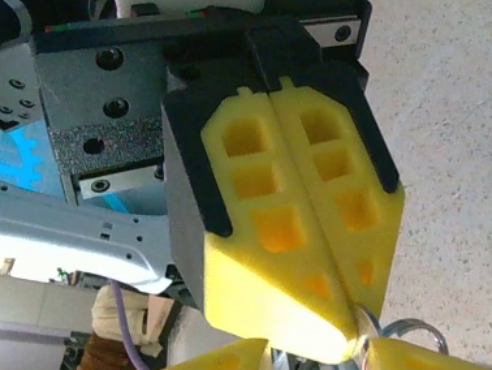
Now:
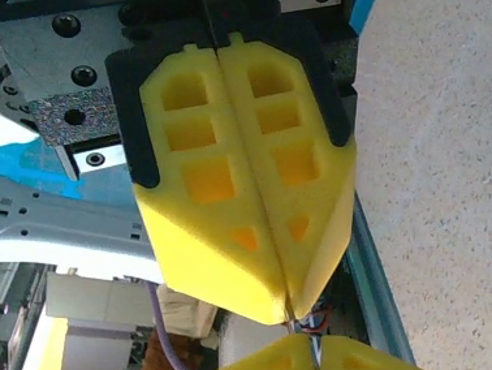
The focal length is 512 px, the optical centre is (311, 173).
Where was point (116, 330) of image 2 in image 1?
[49, 335]
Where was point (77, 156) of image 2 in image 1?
moved
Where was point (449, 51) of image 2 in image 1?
[423, 72]
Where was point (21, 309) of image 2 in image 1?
out of view
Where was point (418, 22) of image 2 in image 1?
[393, 43]
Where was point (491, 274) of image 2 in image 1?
[457, 282]
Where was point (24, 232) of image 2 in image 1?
out of view
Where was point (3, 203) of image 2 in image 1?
out of view
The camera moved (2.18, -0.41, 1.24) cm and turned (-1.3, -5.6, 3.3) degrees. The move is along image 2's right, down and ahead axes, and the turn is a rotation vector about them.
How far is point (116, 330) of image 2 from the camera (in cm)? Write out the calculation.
Same point in image 1: (49, 335)
Lens distortion: small
Corrected for the turn = (49, 335) rotated by (1.3, 5.6, -3.3) degrees = (120, 328)
Shift in x = 120 - 116 = 4 px, too small to triangulate
Estimated depth ≈ 598.9 cm
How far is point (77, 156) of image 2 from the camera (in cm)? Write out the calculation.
Same point in image 1: it moved, so can't triangulate
Estimated depth ≈ 16.5 cm
